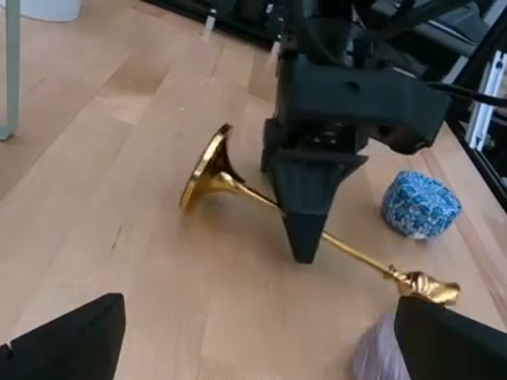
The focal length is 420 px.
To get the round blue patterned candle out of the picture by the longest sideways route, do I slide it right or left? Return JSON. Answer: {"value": "left"}
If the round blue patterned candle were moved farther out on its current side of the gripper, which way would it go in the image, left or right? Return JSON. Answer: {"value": "right"}
